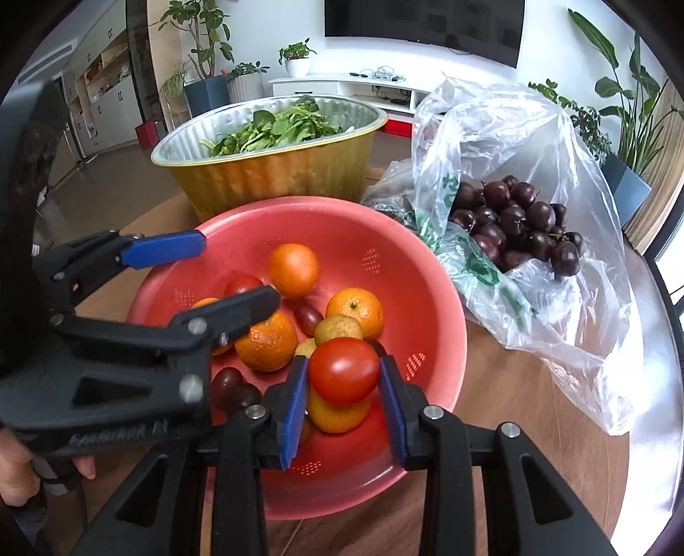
Q: If a cord tied at the lens exactly reached the red tomato at pixel x=343, y=365, would it be too short for the colander at pixel x=359, y=246?
A: yes
Q: If a flash went off at the camera, which object would its light reach last, the red tomato at pixel x=343, y=365 or the colander at pixel x=359, y=246?
A: the colander
